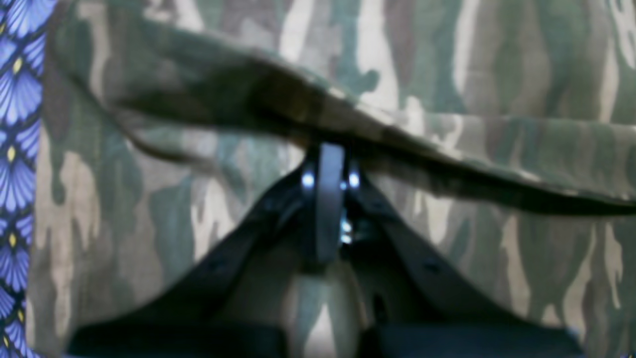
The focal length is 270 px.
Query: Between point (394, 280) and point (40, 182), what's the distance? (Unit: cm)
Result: Approximately 14.9 centimeters.
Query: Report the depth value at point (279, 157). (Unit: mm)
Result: Approximately 113 millimeters.
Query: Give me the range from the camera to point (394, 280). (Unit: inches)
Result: Approximately 2.7 inches.
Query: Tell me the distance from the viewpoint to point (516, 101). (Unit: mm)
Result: Approximately 126 millimeters.
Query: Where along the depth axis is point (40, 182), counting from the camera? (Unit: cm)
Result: Approximately 11.4 centimeters.
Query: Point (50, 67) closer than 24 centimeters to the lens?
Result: Yep.
